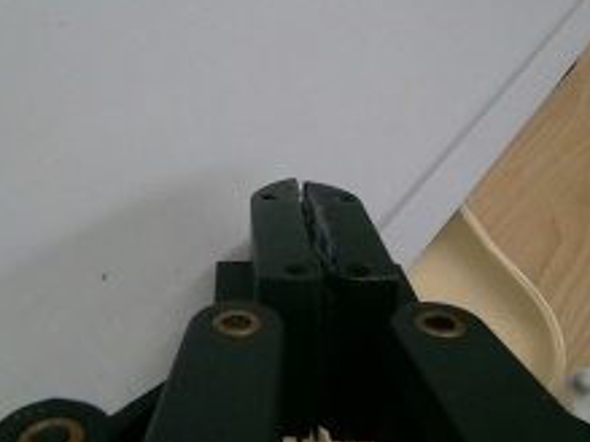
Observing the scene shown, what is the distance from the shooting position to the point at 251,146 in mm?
119

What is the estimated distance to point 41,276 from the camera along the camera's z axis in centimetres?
9.3

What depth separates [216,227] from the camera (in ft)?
0.36

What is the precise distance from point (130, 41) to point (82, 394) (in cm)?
7.1

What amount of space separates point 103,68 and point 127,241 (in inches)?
1.45

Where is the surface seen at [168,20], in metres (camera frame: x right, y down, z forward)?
(-0.028, -0.043, 0.124)

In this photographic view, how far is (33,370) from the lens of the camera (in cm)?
8.7

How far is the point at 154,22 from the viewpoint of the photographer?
0.12 m

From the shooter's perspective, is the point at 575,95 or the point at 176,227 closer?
the point at 176,227

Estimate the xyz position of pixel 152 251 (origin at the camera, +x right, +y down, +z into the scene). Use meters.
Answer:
(-0.026, 0.006, 0.102)

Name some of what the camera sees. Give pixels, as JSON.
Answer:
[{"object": "slipper", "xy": [497, 295]}]

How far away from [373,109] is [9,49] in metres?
0.08

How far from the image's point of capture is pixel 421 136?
13.8 centimetres

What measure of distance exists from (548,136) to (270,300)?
0.40 metres

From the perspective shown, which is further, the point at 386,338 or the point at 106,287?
the point at 106,287

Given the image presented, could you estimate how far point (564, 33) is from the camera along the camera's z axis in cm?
17.4

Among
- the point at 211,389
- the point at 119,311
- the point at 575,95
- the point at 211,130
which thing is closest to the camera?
the point at 211,389

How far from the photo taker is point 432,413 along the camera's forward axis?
2.47 inches
